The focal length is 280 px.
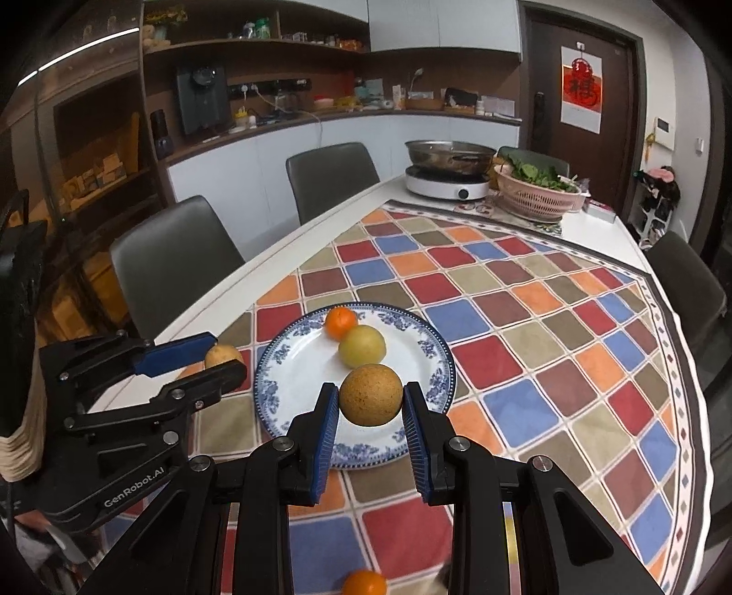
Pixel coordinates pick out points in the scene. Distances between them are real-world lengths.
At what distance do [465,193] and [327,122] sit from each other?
94.3cm

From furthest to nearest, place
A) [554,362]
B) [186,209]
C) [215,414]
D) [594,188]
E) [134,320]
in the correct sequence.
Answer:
[594,188], [186,209], [134,320], [554,362], [215,414]

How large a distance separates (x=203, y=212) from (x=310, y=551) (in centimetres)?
86.7

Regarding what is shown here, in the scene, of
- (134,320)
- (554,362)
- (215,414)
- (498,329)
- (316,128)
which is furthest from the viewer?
(316,128)

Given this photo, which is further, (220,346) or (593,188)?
(593,188)

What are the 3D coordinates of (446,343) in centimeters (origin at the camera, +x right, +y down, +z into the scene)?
(9.2, 3.4, 33.1)

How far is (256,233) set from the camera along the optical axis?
3.475 ft

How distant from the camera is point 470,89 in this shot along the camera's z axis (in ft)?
4.664

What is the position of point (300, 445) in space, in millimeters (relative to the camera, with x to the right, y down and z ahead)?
(-20, 37, 73)

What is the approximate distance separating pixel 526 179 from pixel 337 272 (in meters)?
0.590

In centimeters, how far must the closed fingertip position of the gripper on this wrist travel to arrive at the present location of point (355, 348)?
15.6

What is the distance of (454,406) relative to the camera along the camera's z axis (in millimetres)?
267

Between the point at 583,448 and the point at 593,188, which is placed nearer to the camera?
the point at 583,448

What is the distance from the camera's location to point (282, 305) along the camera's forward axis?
40.6 centimetres

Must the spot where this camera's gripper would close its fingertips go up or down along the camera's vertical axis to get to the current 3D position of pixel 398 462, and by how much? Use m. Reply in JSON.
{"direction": "down", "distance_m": 0.095}

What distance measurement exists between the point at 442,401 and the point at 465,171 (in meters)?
0.616

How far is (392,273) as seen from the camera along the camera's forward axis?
1.479ft

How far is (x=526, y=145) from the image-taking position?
147.3 cm

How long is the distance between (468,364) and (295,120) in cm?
123.6

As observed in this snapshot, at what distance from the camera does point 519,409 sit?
0.253 meters

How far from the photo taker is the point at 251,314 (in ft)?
1.290

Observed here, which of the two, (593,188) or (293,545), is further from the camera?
(593,188)

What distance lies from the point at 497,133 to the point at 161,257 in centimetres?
186.2

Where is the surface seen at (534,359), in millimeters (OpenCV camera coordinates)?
(199, 53, 299)

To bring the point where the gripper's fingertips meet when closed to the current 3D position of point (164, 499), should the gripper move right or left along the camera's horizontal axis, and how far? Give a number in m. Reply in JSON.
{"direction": "left", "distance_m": 0.050}

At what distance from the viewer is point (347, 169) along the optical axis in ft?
2.924

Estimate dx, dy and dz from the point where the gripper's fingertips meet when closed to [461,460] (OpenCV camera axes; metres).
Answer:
(0.023, 0.002, -0.065)
